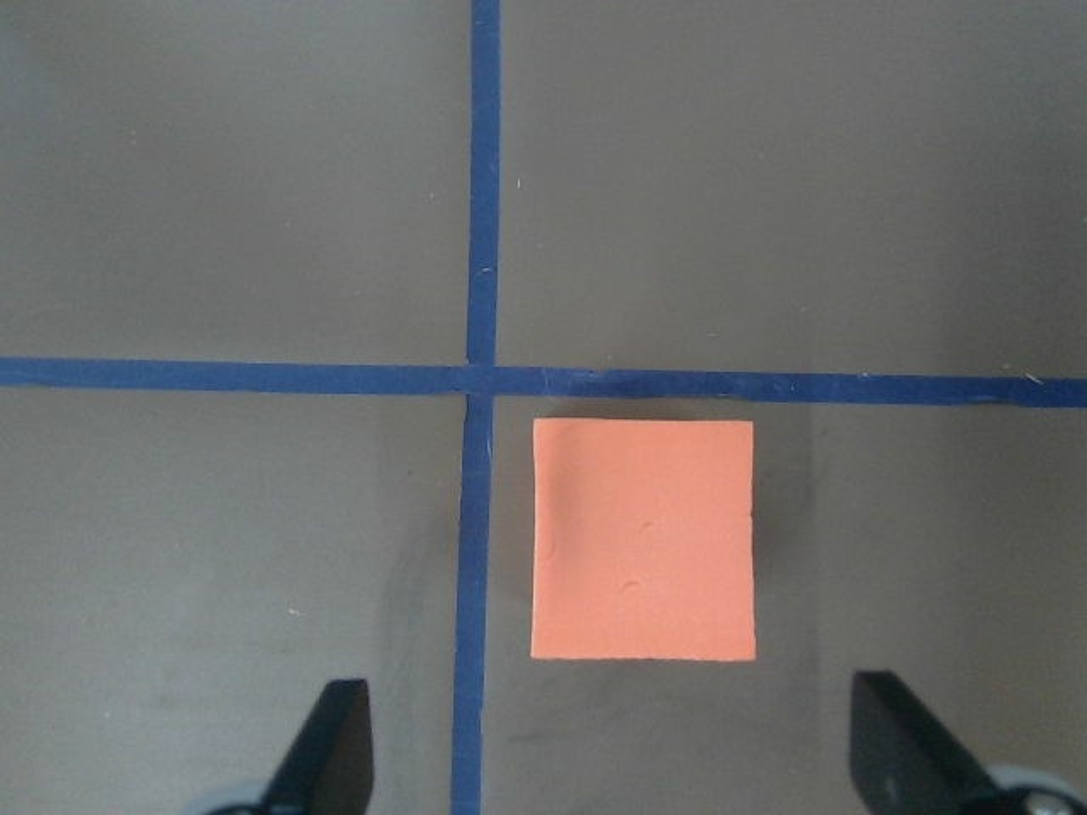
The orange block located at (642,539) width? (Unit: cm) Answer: Maybe 5.7 centimeters.
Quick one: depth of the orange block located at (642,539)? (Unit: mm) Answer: The depth is 205 millimeters.
